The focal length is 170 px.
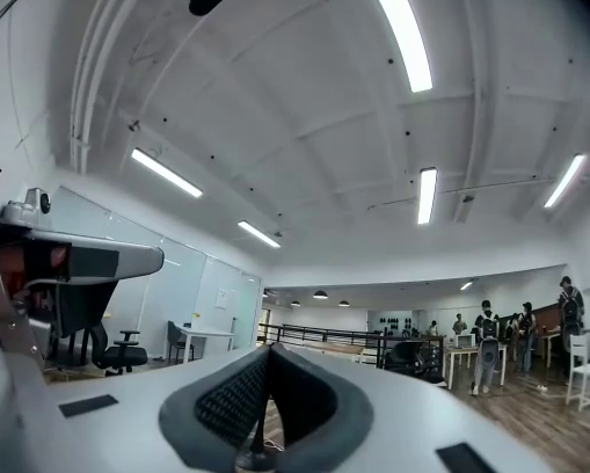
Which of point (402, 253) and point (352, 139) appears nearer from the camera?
point (352, 139)

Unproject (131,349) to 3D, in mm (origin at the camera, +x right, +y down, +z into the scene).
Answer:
(-1743, 1174, 1163)

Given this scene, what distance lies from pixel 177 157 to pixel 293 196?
2.38m

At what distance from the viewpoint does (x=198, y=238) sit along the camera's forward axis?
3.54 metres

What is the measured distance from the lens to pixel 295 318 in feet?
18.17

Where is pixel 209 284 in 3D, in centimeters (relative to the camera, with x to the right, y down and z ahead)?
(-192.3, 105.9, 354.2)

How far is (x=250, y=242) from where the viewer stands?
16.237 ft

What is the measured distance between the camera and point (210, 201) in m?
3.76

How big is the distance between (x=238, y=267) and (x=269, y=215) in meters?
1.60

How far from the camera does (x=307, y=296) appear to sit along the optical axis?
572.0 centimetres

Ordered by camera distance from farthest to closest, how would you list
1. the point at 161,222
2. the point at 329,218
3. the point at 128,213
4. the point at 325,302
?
the point at 325,302, the point at 329,218, the point at 161,222, the point at 128,213

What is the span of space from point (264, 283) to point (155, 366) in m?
3.68

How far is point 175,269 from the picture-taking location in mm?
2936

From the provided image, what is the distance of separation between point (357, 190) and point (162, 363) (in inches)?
189.45

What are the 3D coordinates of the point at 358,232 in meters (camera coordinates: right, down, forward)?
(1.622, -0.121, 4.414)

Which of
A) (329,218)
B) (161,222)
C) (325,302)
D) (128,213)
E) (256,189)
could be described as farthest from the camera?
(325,302)

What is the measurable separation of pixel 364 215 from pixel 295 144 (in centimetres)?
230.1

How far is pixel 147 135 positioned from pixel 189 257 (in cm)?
243.6

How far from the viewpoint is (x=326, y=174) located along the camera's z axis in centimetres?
318.5

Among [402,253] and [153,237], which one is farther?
[402,253]

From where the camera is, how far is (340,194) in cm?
358.2

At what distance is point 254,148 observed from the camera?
2.78 meters

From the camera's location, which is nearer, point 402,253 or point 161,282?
point 161,282
